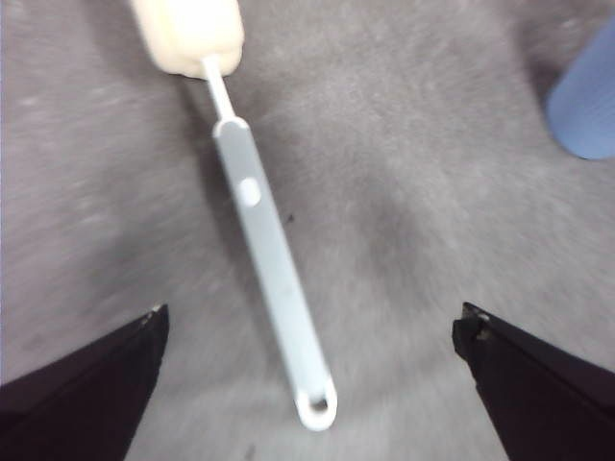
> Along the viewing direction, how far away is the cup brush near (274, 270)?
22.9 cm
> Check whether the cup brush near (274, 270) lies right of the TCP. Write 1 for yes and 0 for no.
0
